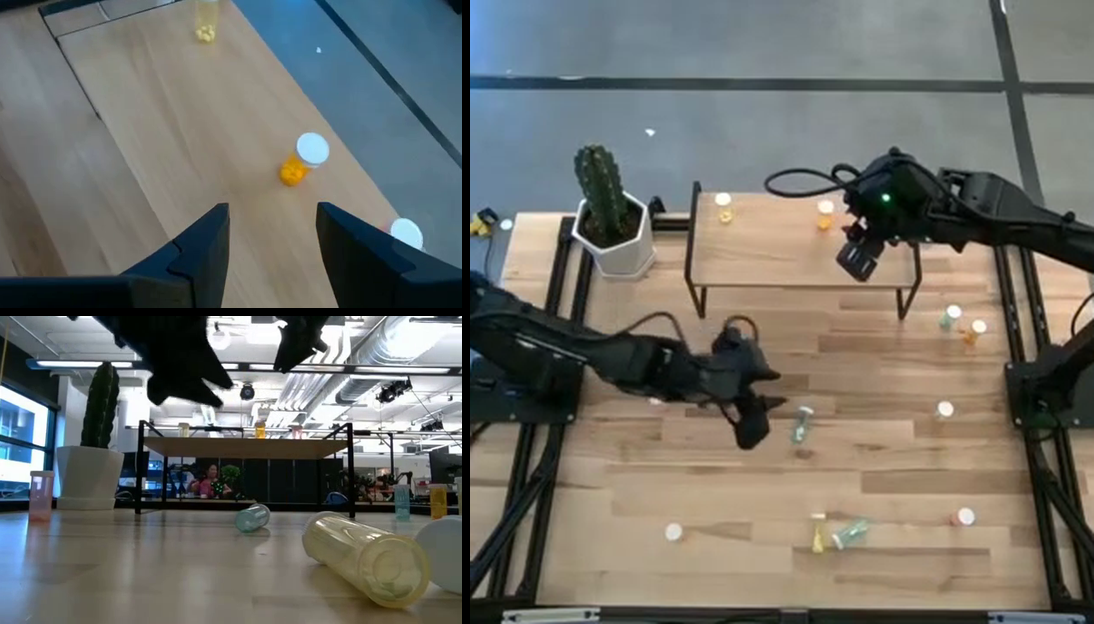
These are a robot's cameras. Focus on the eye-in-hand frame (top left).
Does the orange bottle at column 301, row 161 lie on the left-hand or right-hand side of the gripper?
right
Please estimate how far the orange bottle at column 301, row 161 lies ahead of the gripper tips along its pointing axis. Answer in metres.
0.117
